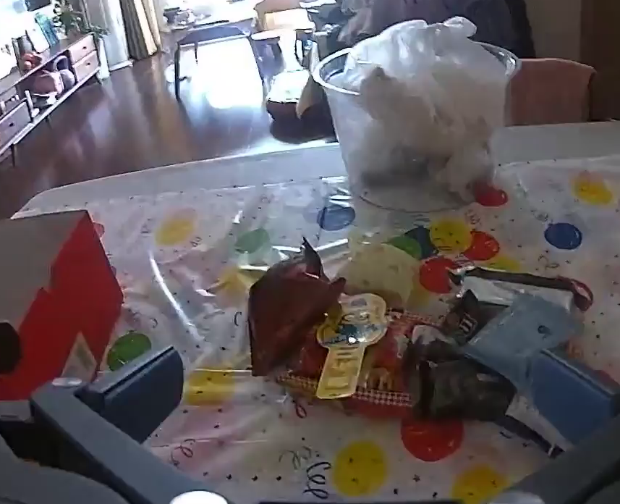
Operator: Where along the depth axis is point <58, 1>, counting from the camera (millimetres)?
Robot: 3800 millimetres
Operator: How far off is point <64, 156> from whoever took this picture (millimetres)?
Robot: 3034 millimetres
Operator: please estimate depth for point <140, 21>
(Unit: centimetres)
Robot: 442.3 centimetres
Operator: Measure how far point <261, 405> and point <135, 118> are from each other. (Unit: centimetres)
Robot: 332.5 centimetres
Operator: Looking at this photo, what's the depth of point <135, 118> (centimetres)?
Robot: 336.8 centimetres
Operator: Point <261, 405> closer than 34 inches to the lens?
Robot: yes
